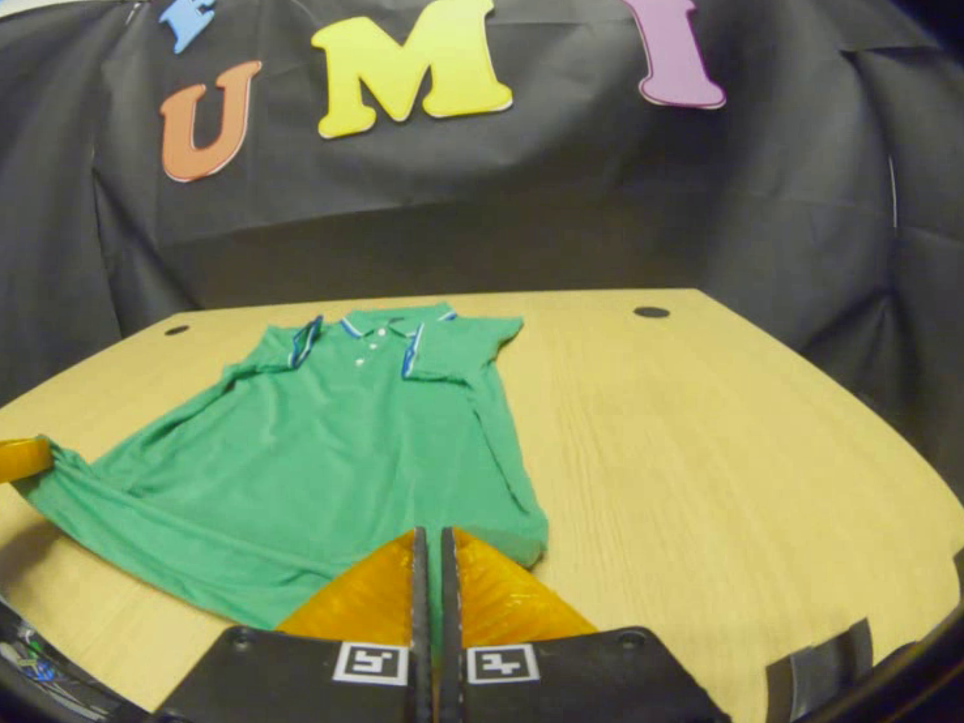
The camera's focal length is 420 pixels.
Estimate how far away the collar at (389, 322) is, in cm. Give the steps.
Real size ≈ 16.7 cm
Edge pixels: (341, 327), (455, 316)
Size in pixels = √((455 − 341)² + (327 − 316)²) = 115 px
Depth = focal length × real size ÷ size in pixels = 420 × 16.7 ÷ 115 = 61.0 cm
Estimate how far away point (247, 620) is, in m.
0.16
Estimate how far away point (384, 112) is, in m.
0.61
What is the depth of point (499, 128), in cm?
57.4
